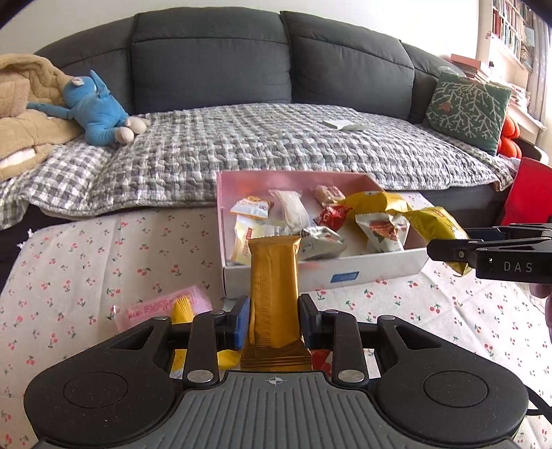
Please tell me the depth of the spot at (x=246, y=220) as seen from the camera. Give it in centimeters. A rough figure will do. Its depth is about 33 centimeters.
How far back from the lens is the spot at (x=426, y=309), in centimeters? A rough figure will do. I'd say 25 centimeters.
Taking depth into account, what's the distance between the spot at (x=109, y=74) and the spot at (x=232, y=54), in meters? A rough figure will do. It's about 0.43 meters.
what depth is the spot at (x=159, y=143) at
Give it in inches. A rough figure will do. About 18 inches from the camera.
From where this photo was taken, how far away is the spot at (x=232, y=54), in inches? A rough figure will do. Around 28 inches.
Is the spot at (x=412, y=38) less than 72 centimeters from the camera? No.
